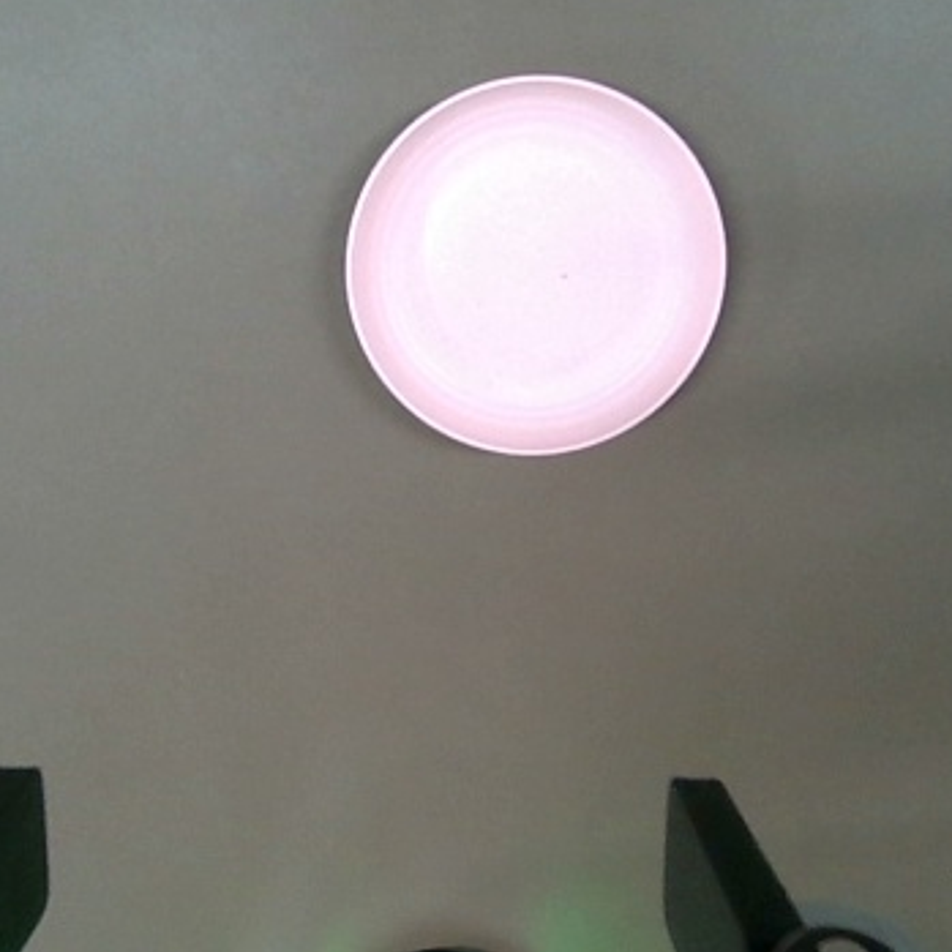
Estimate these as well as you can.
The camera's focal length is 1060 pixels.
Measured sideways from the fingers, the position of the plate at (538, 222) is 0.071 meters right.
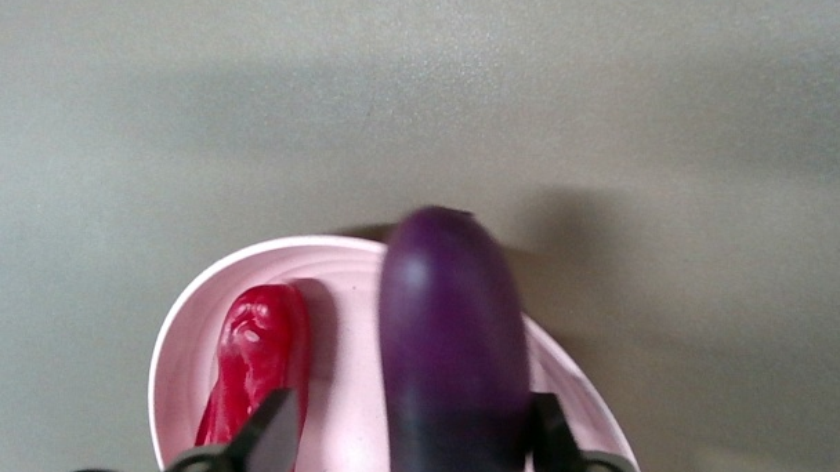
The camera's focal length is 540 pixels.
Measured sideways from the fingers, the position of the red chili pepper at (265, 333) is 0.051 meters left.
